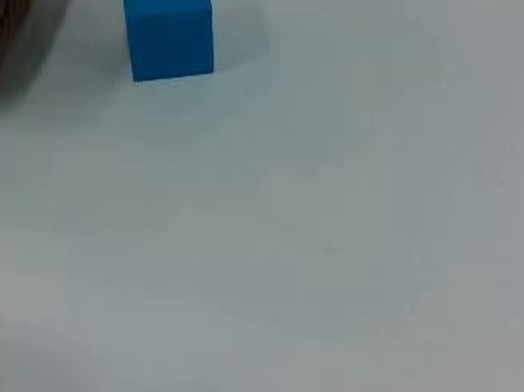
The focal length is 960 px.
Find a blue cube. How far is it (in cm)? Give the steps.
Position in the image: (170, 18)
Edge pixels: (126, 24), (213, 14)
Size in pixels = √((213 − 126)² + (24 − 14)²) = 88 px
Actual size ≈ 5.0 cm
Depth = focal length × actual size / size in pixels = 960 × 5.0 / 88 = 54.5 cm
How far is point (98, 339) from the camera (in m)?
0.462
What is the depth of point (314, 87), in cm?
57.1
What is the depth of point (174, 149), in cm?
54.3
